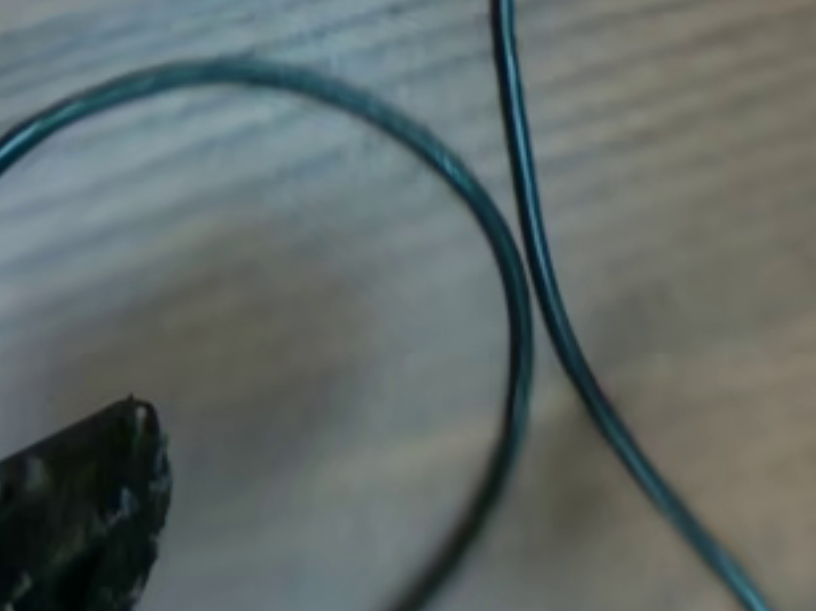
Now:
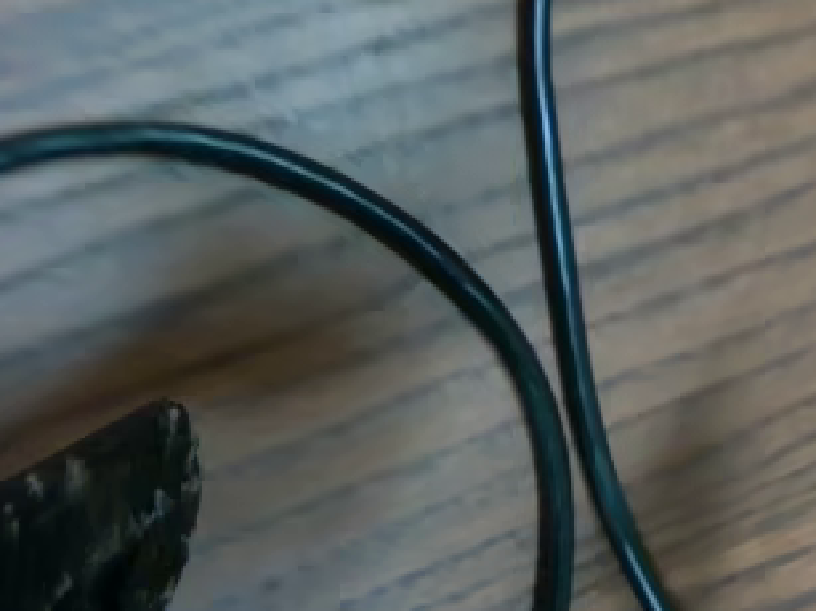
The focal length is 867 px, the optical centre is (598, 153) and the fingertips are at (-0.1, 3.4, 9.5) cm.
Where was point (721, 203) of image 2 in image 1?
[642, 121]
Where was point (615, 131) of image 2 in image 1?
[562, 68]
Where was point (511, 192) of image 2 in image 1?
[488, 111]
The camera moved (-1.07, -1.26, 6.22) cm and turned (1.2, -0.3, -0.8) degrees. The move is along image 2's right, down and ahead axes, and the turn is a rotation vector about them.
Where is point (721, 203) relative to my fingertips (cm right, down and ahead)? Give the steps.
Match in image 1: (642, 121)
Lens distortion: small
Corrected for the turn = (642, 121) rotated by (-1.2, 0.3, 0.8) degrees = (647, 140)
Parallax in x = 647 - 721 = -74 px
Pixels from centre = 647 - 598 = 49 px
Depth = (focal length * move right - pixels from centre * move ahead) / parallax = (867 * (-1.07) - 49 * 6.22) / (-74) = (-927.69 - 304.78) / (-74) = -1232.47 / (-74) = 16.7 cm
Right of the camera = (x - centre x) * depth / focal length = (721 - 598) * 16.7 / 867 = 2.4 cm
Down from the camera = (y - centre y) * depth / focal length = (203 - 153) * 16.7 / 867 = 1.0 cm
From the fingertips = (right, down, depth) - fingertips = (2.4, 1.0, 16.7) - (-0.1, 3.4, 9.5) = (2.5, -2.4, 7.2) cm
Between the fingers? no
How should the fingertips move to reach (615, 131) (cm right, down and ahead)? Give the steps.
Match in image 1: (562, 68)
Lens distortion: small
Corrected for the turn = (562, 68) rotated by (-1.2, 0.3, 0.8) degrees = (568, 86)
Parallax in x = 568 - 615 = -47 px
Pixels from centre = 568 - 598 = -30 px
Depth = (focal length * move right - pixels from centre * move ahead) / parallax = (867 * (-1.07) - (-30) * 6.22) / (-47) = (-927.69 - (-186.6)) / (-47) = -741.09 / (-47) = 15.8 cm
Right of the camera = (x - centre x) * depth / focal length = (615 - 598) * 15.8 / 867 = 0.3 cm
Down from the camera = (y - centre y) * depth / focal length = (131 - 153) * 15.8 / 867 = -0.4 cm
From the fingertips = (right, down, depth) - fingertips = (0.3, -0.4, 15.8) - (-0.1, 3.4, 9.5) = (0.4, -3.8, 6.3) cm
Between the fingers? no
